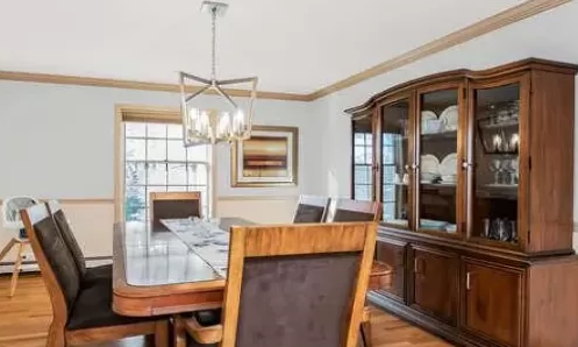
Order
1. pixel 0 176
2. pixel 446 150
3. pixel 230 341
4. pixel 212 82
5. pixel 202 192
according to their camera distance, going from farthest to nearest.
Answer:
1. pixel 202 192
2. pixel 0 176
3. pixel 446 150
4. pixel 212 82
5. pixel 230 341

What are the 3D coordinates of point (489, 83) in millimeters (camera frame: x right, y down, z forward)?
(1203, -543, 2793)

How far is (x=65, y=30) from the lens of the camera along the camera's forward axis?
323 centimetres

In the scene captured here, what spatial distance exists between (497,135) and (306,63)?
1.98 metres

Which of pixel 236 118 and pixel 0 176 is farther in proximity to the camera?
pixel 0 176

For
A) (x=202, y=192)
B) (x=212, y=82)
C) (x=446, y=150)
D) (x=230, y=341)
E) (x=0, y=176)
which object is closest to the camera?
(x=230, y=341)

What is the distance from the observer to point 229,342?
1.54 metres

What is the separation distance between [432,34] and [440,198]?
4.13 ft

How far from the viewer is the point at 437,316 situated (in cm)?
311

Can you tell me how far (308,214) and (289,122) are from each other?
2.42 metres

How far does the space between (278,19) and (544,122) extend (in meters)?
1.76

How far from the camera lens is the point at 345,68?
449 centimetres

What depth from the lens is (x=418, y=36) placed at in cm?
354

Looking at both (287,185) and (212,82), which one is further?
(287,185)

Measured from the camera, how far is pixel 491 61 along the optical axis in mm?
3268

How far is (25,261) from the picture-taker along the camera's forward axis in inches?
180

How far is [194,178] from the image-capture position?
5454 millimetres

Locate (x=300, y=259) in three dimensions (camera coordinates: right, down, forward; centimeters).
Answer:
(4, 30, 156)

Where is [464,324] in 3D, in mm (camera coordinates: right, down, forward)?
(1110, 961, 2896)

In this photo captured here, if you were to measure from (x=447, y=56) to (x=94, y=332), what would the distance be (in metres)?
3.20

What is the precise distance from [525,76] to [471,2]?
63cm

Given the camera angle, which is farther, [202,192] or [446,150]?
[202,192]

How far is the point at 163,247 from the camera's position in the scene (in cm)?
256
